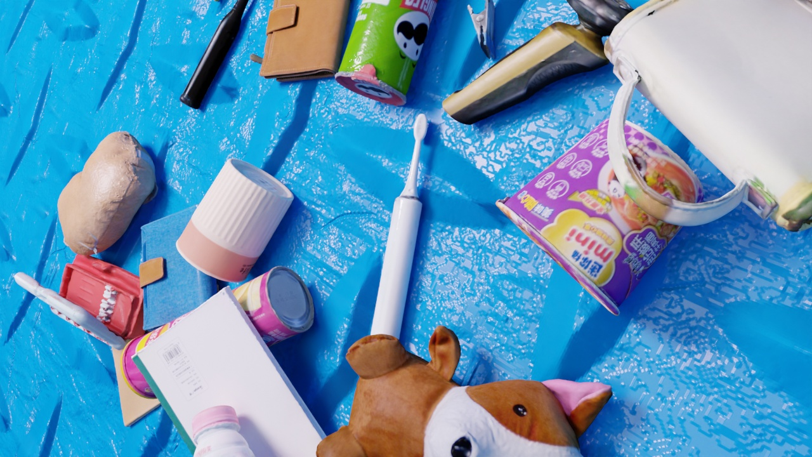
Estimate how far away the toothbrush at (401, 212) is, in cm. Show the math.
Opposite edges: (424, 114), (385, 335)
Real size across the view ≈ 20.3 cm
Size in the image = √((424 - 385)² + (335 - 114)²) = 224 px
Focal length ≈ 580 px
Depth = focal length · real size / size in the image = 580 · 20.3 / 224 = 52.6 cm
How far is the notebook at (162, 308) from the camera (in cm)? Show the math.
Opposite edges: (200, 272), (123, 424)
Real size across the view ≈ 20.7 cm
Size in the image = √((200 - 123)² + (424 - 272)²) = 170 px
Depth = focal length · real size / size in the image = 580 · 20.7 / 170 = 70.6 cm
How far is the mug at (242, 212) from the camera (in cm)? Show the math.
Opposite edges: (264, 171), (204, 273)
Real size across the view ≈ 12.8 cm
Size in the image = √((264 - 204)² + (273 - 171)²) = 118 px
Depth = focal length · real size / size in the image = 580 · 12.8 / 118 = 62.9 cm
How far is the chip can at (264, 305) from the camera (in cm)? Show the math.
Opposite edges: (125, 381), (307, 289)
Real size across the view ≈ 21.0 cm
Size in the image = √((307 - 125)² + (381 - 289)²) = 204 px
Depth = focal length · real size / size in the image = 580 · 21.0 / 204 = 59.7 cm
